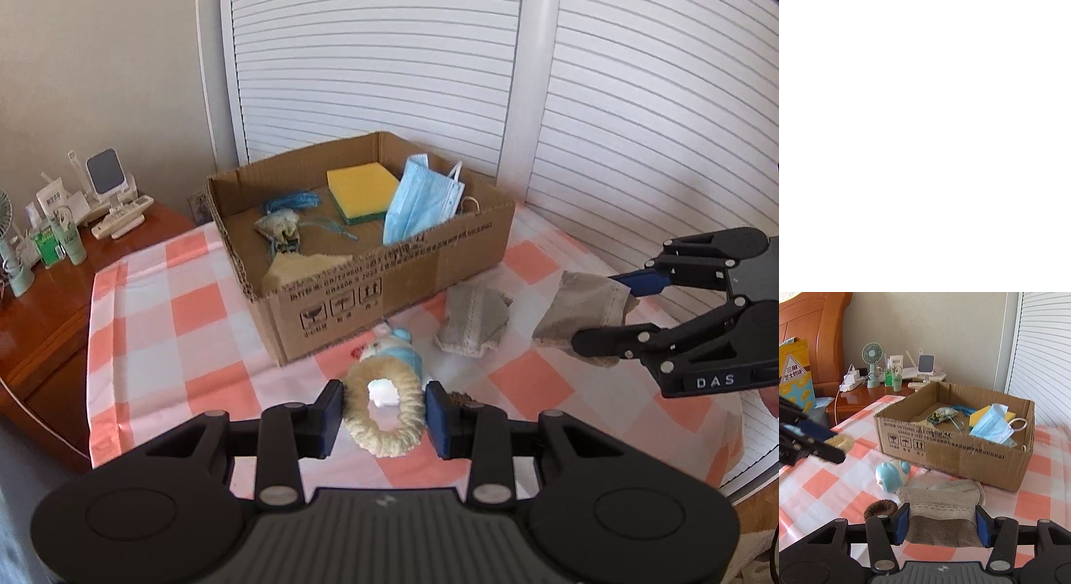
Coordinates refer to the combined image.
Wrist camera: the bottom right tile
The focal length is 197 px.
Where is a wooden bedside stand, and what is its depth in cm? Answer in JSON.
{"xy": [855, 401], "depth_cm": 67.4}
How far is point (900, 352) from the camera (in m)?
0.880
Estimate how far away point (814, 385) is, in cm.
73.4
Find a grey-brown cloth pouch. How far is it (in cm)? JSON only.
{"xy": [943, 519], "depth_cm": 13.2}
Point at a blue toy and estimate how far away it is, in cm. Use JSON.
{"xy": [892, 476], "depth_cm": 25.4}
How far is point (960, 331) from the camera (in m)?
0.814
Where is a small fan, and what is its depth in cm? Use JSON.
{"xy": [872, 362], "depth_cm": 73.8}
